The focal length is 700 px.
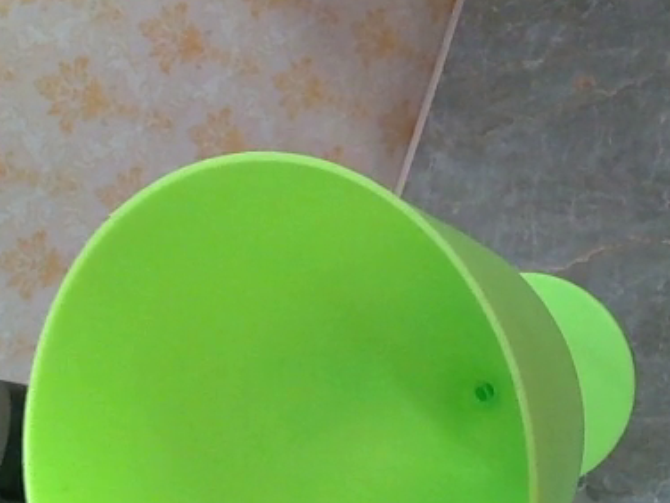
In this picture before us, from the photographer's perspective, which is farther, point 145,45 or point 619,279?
point 145,45

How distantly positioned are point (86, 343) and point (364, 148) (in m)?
0.630

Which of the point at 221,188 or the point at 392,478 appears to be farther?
the point at 392,478

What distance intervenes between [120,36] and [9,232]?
180 millimetres

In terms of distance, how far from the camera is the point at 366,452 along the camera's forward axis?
15.8 centimetres

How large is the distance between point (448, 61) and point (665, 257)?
302 millimetres

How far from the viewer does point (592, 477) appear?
0.443m

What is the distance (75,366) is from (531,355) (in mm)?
72

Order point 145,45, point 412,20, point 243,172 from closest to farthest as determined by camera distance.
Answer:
point 243,172, point 145,45, point 412,20

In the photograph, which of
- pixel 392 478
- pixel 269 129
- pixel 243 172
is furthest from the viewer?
pixel 269 129

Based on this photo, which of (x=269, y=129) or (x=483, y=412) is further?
(x=269, y=129)

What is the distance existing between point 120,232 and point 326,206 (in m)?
0.031

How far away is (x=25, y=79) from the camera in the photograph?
563 mm

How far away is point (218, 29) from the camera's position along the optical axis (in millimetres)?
624

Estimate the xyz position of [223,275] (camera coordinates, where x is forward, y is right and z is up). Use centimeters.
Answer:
(12.3, -1.9, -0.4)

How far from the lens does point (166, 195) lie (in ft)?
0.341

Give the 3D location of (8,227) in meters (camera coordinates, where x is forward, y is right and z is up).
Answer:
(0.584, -0.259, 0.018)

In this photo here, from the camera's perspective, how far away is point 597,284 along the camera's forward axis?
46.8 cm

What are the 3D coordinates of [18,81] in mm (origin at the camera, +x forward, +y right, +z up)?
(561, -238, 128)

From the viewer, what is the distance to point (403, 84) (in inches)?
28.79

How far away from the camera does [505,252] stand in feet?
1.792

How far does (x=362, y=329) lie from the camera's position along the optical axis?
0.150 metres

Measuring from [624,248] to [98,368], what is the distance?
413 millimetres
